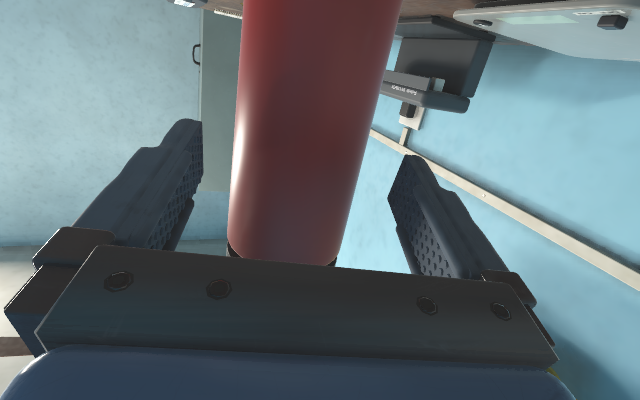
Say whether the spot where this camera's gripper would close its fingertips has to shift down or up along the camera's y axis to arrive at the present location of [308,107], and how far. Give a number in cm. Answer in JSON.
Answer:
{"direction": "up", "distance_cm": 2.3}

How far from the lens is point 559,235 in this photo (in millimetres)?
452

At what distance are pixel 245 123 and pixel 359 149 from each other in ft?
0.195

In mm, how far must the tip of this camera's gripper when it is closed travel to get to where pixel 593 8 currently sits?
221

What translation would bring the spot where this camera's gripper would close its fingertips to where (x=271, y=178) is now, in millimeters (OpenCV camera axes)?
(-16, 7, 1)

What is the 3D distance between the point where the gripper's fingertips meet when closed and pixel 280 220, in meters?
0.033

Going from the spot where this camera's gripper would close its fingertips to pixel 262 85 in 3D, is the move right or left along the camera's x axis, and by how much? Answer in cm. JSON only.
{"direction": "left", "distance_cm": 1.8}

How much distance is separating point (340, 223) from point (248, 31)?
10.8 centimetres

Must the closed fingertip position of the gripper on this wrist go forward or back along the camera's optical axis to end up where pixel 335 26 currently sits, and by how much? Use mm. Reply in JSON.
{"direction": "back", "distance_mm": 27}

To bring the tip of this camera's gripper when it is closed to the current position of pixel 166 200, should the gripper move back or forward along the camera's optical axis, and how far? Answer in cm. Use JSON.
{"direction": "back", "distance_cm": 5.8}

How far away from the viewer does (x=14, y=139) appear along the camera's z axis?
227.0 centimetres

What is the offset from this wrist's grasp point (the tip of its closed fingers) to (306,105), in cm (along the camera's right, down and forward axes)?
(0.2, -2.4, -1.5)

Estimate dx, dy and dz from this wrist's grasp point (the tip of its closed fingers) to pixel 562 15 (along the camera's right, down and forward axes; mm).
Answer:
(189, -120, 79)

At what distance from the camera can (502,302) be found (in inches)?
2.81

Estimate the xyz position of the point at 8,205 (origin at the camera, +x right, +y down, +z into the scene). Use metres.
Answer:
(-2.459, 0.043, 2.444)

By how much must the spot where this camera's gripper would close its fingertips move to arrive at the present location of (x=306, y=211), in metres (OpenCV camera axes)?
(0.001, 0.024, 0.008)

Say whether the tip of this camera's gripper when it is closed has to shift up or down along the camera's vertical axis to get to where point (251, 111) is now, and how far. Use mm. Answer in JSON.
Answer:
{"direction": "up", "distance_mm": 24}

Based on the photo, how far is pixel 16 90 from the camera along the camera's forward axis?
2.152 m

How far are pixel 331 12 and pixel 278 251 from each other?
0.116 m

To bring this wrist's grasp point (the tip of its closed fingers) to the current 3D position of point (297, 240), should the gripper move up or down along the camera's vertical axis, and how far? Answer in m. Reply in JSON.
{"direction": "down", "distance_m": 0.040}
